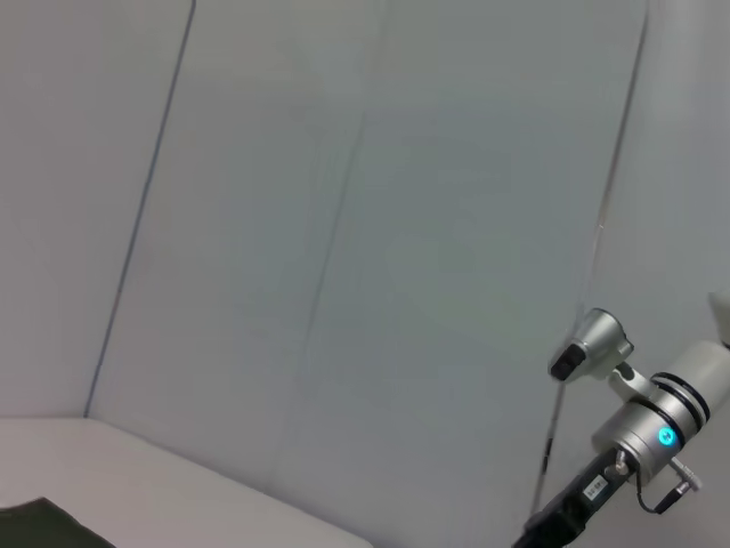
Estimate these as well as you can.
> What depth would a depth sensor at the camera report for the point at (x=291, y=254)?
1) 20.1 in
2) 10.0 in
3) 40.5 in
3
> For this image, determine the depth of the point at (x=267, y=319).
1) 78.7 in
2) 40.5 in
2
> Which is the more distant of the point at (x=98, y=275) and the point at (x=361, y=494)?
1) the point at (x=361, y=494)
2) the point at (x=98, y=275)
2
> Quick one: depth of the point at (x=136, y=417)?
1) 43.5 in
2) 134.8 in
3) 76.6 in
1
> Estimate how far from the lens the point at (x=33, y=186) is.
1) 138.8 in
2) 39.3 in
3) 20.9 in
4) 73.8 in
2
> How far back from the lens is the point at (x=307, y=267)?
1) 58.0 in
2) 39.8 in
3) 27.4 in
2
